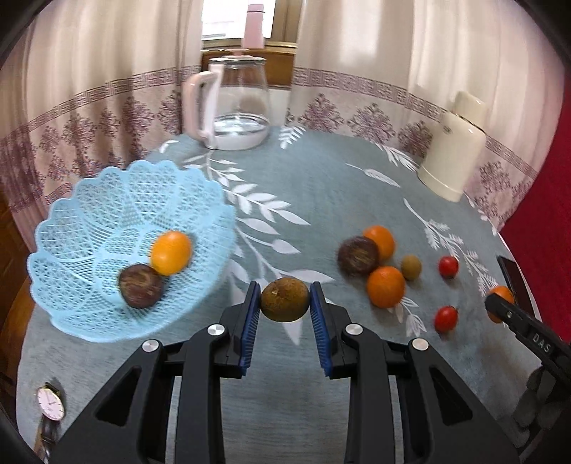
the spot at x=193, y=59 depth ... 0.433 m.
more distant of the spot at x=315, y=103 / the spot at x=230, y=322 ... The spot at x=315, y=103.
distance from the spot at x=315, y=103 to the spot at x=136, y=101 ... 0.529 m.
the spot at x=136, y=101 range from camera ... 0.457 m.
Distance (the spot at x=287, y=212, the spot at x=129, y=111) ... 0.655 m.
the spot at x=287, y=212 compared to the spot at x=129, y=111, nearer ... The spot at x=287, y=212.
